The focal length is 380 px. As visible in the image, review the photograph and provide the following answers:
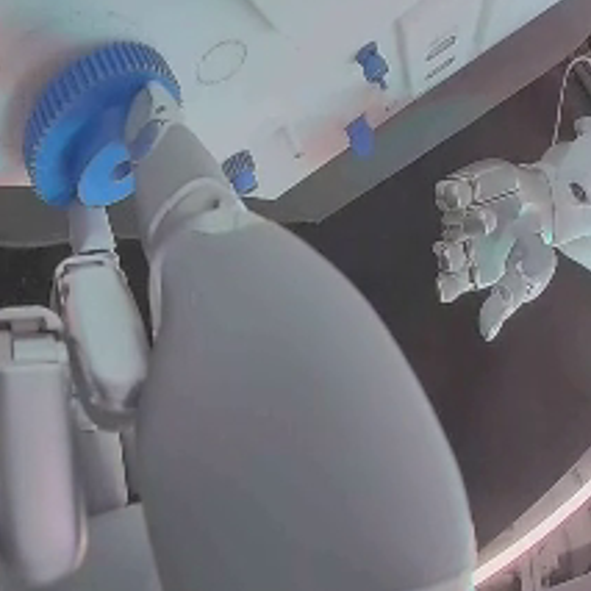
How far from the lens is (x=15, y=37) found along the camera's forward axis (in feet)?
0.230

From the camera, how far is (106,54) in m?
0.094

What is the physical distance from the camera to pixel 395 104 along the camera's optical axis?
322 millimetres

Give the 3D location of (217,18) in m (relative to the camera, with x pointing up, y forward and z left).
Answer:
(0.078, 0.115, 0.023)

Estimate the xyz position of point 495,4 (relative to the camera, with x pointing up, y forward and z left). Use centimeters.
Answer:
(14.3, 20.3, -13.8)

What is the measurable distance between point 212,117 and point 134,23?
0.267 ft

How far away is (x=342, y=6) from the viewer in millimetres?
143

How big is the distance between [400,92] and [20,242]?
0.990 ft

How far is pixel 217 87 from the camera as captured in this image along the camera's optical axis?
0.154 m

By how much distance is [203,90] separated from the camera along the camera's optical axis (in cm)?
15.0

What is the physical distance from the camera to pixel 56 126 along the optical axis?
0.304 feet

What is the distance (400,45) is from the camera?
208 mm

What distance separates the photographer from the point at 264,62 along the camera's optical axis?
15.7 centimetres

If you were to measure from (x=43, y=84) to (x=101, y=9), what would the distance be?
2.9 cm

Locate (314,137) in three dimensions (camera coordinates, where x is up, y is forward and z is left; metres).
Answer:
(0.100, 0.291, -0.018)

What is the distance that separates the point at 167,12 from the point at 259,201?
0.275 m
